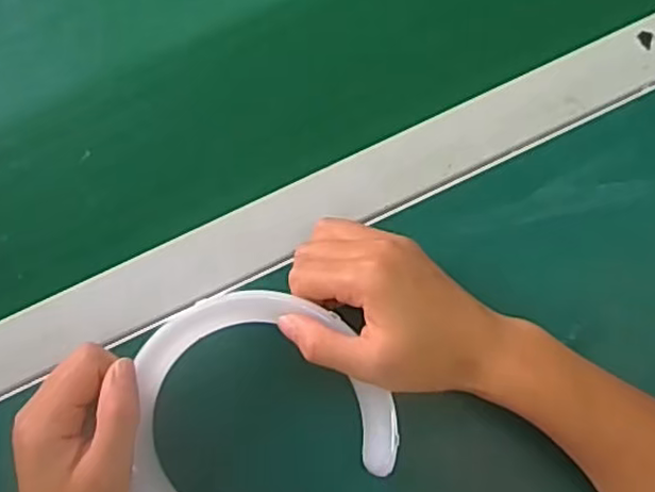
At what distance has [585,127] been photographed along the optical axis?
0.46 metres

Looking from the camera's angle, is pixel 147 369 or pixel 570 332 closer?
pixel 147 369

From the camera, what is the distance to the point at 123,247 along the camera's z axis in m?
0.46

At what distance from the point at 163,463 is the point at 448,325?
0.594 ft

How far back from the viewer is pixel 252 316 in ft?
1.27

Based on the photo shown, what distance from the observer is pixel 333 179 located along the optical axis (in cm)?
44.4

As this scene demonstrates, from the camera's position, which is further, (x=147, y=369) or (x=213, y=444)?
(x=213, y=444)

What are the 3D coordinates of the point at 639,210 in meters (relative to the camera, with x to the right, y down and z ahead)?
(0.192, -0.021, 0.454)

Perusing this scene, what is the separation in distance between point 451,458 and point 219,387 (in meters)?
0.14

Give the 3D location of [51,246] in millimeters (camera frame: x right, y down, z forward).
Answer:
(-173, 0, 448)

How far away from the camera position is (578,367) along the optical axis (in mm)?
381

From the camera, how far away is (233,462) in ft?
1.38

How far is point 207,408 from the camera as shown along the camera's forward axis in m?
0.42

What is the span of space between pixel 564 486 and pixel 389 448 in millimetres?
121

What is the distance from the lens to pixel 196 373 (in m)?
0.42

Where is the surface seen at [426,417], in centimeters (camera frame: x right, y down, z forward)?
(6.0, 10.3, 42.9)

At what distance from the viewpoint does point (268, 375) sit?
430 mm

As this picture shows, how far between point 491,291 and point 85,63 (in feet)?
0.97

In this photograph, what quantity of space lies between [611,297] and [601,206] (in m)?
0.06

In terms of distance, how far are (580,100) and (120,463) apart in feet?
1.14
